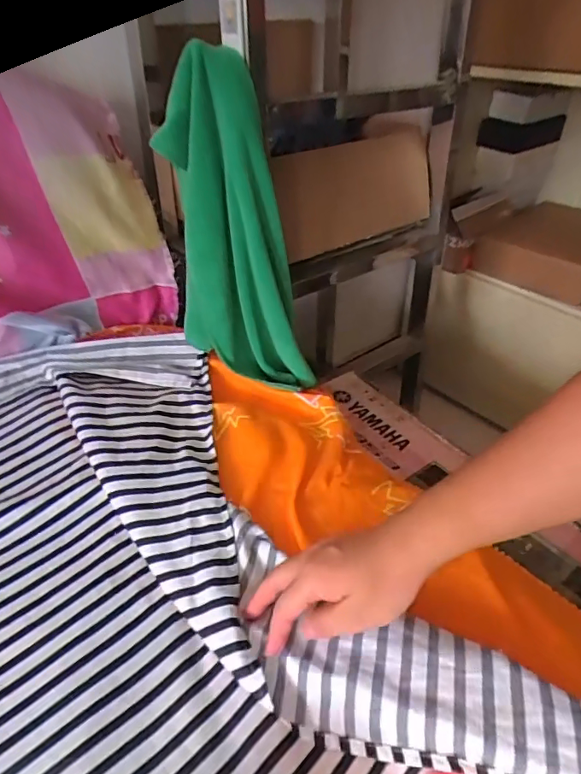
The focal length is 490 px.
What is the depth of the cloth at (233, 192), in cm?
56.1
